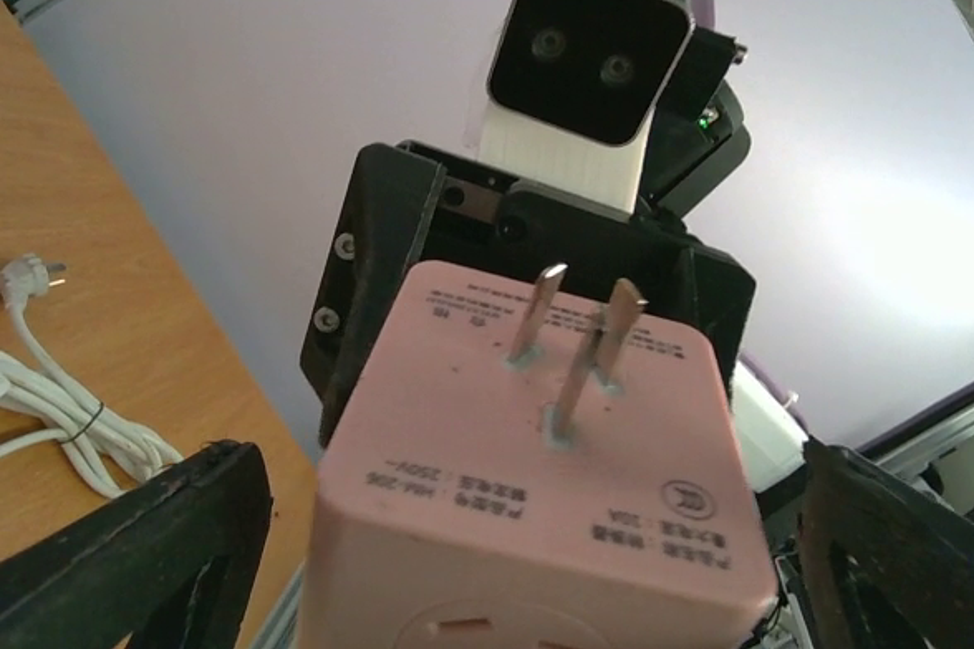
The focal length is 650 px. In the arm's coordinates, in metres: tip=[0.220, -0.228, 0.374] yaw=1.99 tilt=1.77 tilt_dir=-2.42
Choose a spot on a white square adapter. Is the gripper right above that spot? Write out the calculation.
White square adapter: pixel (476, 530)
Spot straight below the gripper: (529, 478)
Error right in the image ~ -0.005 m
Error up in the image ~ -0.019 m
Image right, in the arm's axes = (cos(yaw), sin(yaw)) = (cos(1.99), sin(1.99)) = (-0.407, 0.913)
Image up, in the arm's axes = (-sin(yaw), cos(yaw)) = (-0.913, -0.407)
Move = error right * image right + error up * image up = -0.005 * (-0.407, 0.913) + (-0.019) * (-0.913, -0.407) = (0.019, 0.003) m
New position = tip + move = (0.220, -0.228) + (0.019, 0.003) = (0.239, -0.225) m
Length of the move = sqrt(0.019**2 + 0.003**2) = 0.019 m
Lined up (within 0.02 m)? 0.019 < 0.02, so yes
